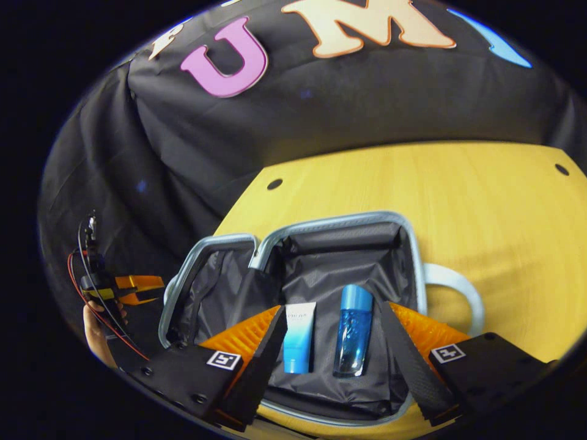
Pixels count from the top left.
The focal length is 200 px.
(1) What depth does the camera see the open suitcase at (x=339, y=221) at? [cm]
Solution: 26.9 centimeters.
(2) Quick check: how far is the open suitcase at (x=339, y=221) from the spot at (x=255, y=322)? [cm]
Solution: 19.9 centimeters.
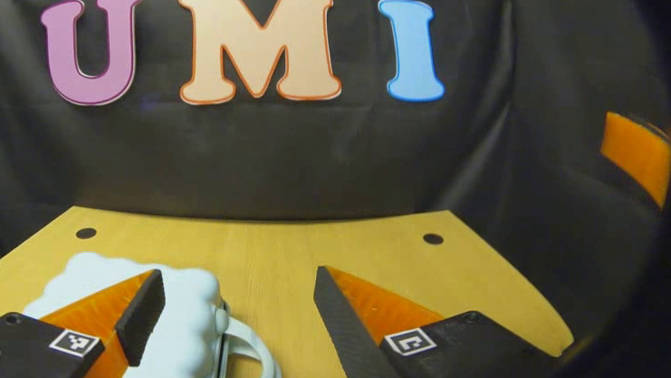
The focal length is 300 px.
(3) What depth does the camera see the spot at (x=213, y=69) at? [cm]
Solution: 51.1 centimeters.
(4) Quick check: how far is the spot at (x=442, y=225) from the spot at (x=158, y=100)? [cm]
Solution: 81.3 centimeters.
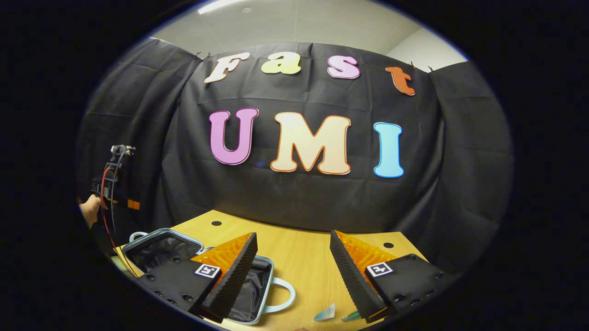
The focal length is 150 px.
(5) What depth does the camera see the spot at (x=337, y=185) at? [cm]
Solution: 64.5 centimeters.
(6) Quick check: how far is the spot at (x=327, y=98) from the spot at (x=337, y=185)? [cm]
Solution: 48.8 centimeters.
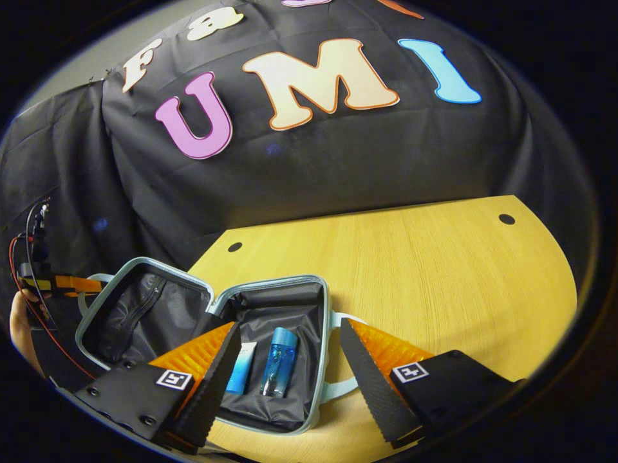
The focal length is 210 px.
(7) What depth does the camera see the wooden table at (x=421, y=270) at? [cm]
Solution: 38.5 centimeters.
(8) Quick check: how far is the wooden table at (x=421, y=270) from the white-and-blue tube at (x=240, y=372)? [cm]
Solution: 40.7 centimeters.
